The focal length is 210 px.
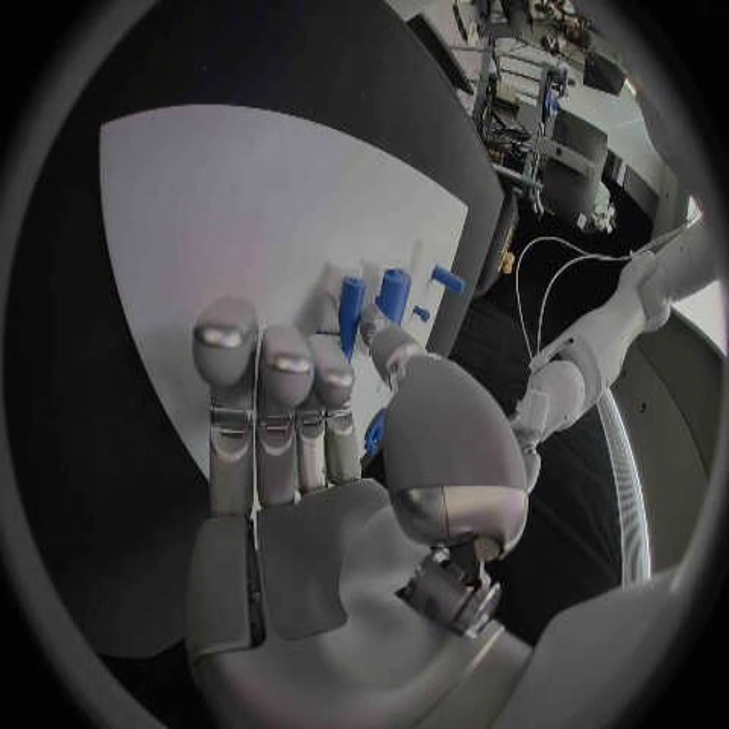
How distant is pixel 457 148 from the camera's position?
0.170m

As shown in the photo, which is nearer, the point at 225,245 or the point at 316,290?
the point at 225,245

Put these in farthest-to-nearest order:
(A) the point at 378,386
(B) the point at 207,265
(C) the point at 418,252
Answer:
1. (A) the point at 378,386
2. (C) the point at 418,252
3. (B) the point at 207,265

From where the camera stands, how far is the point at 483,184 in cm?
27.3

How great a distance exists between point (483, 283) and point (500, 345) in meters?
0.870

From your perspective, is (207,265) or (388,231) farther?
(388,231)

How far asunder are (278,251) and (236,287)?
0.027m

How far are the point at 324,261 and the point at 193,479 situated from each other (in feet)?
0.503

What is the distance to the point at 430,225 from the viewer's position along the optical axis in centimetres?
19.4

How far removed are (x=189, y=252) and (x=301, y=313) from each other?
74mm

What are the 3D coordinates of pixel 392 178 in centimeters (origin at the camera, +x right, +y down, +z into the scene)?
(2.6, -11.1, 12.8)

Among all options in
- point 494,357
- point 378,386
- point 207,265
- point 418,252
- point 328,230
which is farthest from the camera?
point 494,357

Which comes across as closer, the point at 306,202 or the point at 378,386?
the point at 306,202

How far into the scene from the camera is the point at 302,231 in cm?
10.2

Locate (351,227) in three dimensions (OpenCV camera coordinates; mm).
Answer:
(-4, -73, 124)

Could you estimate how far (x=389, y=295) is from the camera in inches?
5.91

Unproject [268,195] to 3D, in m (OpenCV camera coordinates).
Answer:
(-0.043, -0.064, 0.078)

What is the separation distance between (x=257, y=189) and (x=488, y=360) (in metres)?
1.958

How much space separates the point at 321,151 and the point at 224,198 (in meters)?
0.054

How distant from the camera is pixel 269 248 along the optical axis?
0.303 ft

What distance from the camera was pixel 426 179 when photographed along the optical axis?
155mm

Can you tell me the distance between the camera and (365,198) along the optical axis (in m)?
0.120

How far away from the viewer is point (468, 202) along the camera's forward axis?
256 mm
